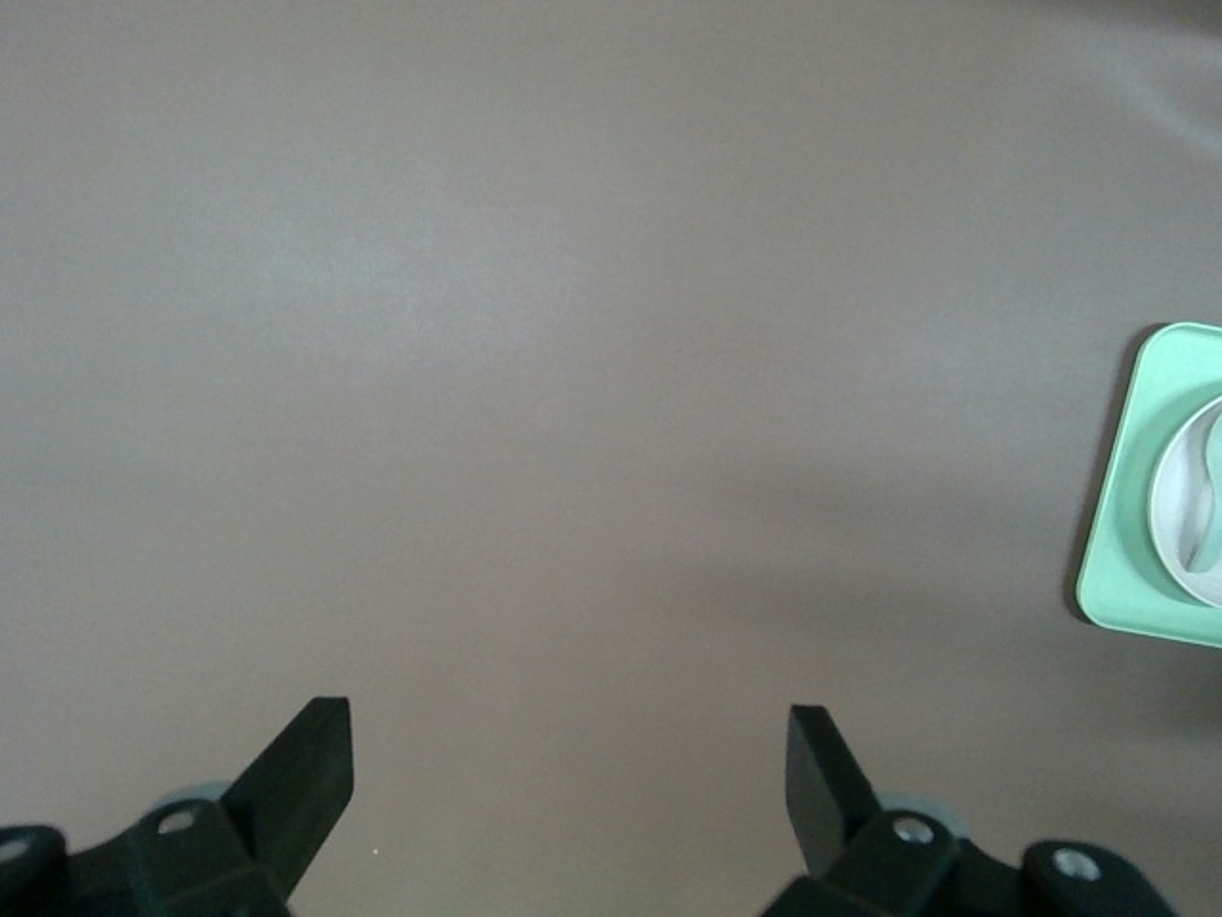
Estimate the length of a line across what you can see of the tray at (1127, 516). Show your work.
Physical size: about 25.6 cm
Edge pixels: (1149, 339), (1149, 635)
Size in the image = 635 - 339 = 296 px
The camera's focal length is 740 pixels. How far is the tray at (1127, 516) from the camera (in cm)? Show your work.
Depth = focal length * physical size / size in the image = 740 * 25.6 / 296 = 64.0 cm
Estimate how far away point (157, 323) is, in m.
0.619
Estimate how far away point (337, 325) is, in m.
0.619
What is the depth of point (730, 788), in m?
0.666
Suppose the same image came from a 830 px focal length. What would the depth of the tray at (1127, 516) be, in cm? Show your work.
Depth = focal length * physical size / size in the image = 830 * 25.6 / 296 = 71.8 cm
